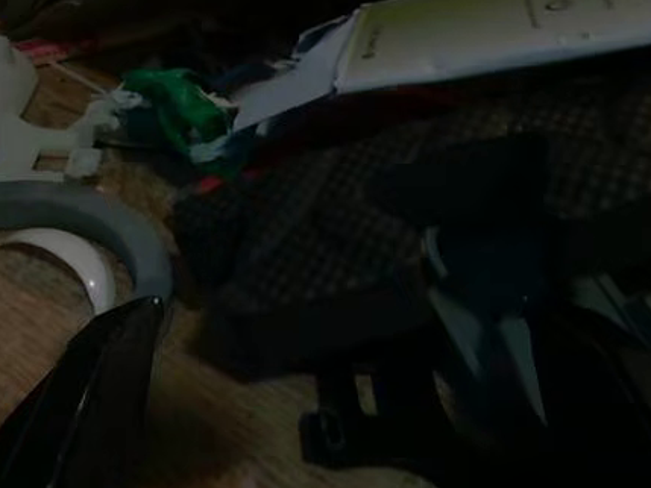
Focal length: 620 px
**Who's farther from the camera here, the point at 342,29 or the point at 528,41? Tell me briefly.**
The point at 342,29 is the more distant one.

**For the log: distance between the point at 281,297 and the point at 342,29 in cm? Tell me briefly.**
7.5 centimeters or so.

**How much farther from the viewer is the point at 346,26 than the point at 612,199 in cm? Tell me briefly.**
4.7 centimeters behind.

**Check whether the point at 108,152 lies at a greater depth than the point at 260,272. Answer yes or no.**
yes

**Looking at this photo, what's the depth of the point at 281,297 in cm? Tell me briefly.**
Maybe 11.6 centimeters.

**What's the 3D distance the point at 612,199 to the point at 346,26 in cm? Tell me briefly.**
approx 7.9 centimeters

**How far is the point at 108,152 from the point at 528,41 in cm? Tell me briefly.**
My estimate is 11.1 centimeters.

